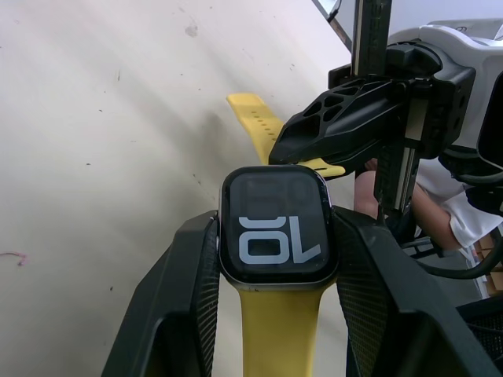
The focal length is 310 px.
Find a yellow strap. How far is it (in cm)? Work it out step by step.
Position in the image: (280, 320)
Opposite edges: (243, 334), (315, 332)
Apparent size = √((315 - 243)² + (334 - 332)²) = 72 px
Physical size ≈ 2.1 cm
Distance = focal length · physical size / apparent size = 310 · 2.1 / 72 = 9.0 cm
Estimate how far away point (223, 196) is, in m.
0.096
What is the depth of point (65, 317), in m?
0.102
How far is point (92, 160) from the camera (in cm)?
13.1
